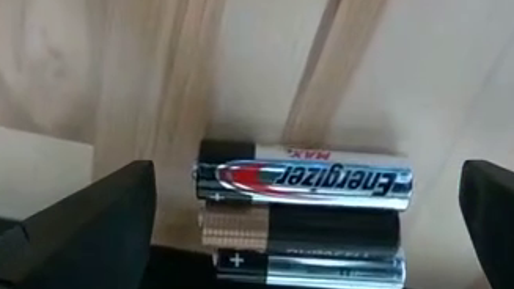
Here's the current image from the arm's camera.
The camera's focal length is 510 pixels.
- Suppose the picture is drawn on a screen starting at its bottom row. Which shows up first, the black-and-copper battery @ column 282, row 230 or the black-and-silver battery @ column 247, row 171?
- the black-and-copper battery
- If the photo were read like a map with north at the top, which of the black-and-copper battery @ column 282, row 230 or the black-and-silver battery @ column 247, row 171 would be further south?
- the black-and-copper battery
